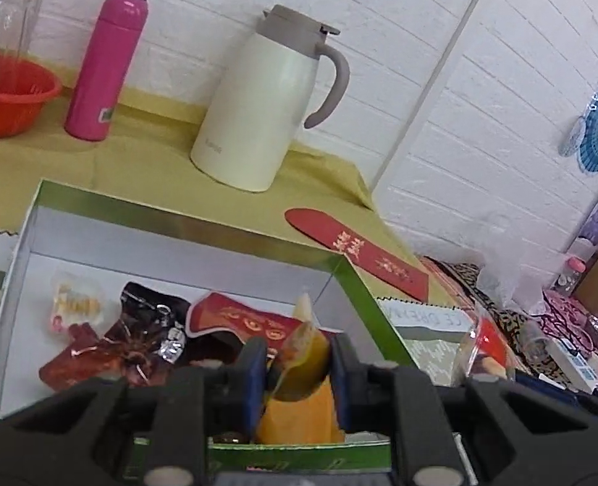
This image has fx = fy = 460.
Operator: How far into the scene is the small pale snack seen at (75, 308), counting from the camera?
(A) 3.5 in
(B) 11.2 in
(C) 5.1 in
(D) 7.6 in
Robot: B
Operator: The point at (13, 33) or the yellow snack packet seen at (299, 371): which one is nearer the camera?
(A) the yellow snack packet seen at (299, 371)
(B) the point at (13, 33)
Robot: A
Operator: Which is at a greater distance from the camera, the dark red foil packet seen at (105, 347) or the red pouch seen at (255, 322)?
(A) the red pouch
(B) the dark red foil packet
Robot: A
Operator: Is the point at (161, 426) less than 6 in out from the lens?
(A) No
(B) Yes
Robot: B
Operator: Based on this photo, what's the distance between the small pale snack seen at (75, 308) and the yellow snack packet seen at (299, 371)?
(A) 13.7 in
(B) 8.2 in
(C) 23.0 in
(D) 38.5 in
Robot: B
